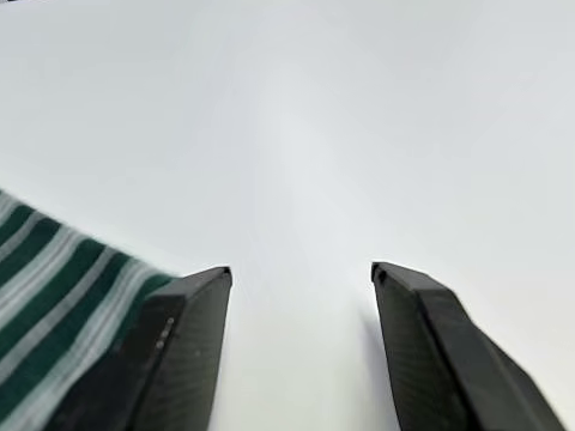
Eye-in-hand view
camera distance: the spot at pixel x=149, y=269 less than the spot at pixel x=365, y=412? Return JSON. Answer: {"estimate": false}
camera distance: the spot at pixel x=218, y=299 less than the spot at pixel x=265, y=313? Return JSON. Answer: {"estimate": true}
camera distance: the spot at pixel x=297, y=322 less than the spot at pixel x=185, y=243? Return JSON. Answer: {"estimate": true}
